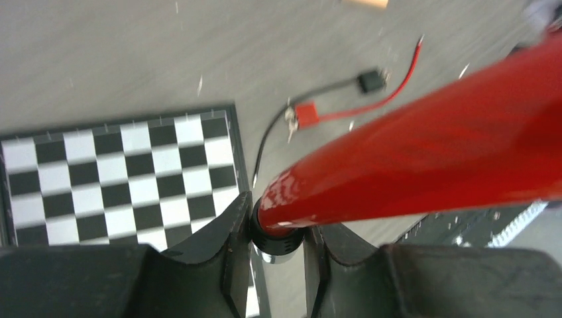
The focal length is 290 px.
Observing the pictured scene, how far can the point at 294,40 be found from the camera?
1.480 ft

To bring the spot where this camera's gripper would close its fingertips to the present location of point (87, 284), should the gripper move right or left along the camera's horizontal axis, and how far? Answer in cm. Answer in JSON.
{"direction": "left", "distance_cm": 1.8}

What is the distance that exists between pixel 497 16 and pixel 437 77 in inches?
6.83

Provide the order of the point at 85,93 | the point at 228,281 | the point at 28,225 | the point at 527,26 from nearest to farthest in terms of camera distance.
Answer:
1. the point at 228,281
2. the point at 28,225
3. the point at 85,93
4. the point at 527,26

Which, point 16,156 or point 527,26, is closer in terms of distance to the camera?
point 16,156

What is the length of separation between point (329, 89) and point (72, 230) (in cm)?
41.1

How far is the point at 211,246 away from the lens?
0.07m

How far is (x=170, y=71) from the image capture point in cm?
41.9

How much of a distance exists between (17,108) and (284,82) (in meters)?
0.37

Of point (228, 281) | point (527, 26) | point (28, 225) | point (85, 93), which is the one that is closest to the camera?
point (228, 281)

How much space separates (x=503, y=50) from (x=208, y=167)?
21.82 inches

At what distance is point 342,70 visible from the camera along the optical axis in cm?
46.0

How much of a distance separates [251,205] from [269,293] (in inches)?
13.75

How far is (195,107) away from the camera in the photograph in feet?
1.38

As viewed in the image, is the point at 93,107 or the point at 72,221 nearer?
the point at 72,221

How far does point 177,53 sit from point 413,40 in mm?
387

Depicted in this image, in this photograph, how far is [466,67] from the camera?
49.7cm

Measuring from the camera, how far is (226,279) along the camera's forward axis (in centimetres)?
7.0

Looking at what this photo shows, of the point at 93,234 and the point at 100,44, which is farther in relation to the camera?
the point at 100,44

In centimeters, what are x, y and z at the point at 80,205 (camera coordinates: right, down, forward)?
(-26.3, 5.9, 37.2)

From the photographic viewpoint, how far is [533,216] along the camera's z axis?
0.50 metres

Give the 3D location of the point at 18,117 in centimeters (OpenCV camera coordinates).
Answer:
(-35.6, -5.7, 38.4)

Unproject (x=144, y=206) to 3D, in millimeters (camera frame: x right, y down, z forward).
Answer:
(-183, 63, 384)

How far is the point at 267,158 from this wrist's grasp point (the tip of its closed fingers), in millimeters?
285

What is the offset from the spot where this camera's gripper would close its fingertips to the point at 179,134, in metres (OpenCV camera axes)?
(-0.138, -0.053, 0.248)

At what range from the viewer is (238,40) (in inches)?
17.22

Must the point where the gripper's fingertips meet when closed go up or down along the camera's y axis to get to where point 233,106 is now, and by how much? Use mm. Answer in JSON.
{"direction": "up", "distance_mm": 94}
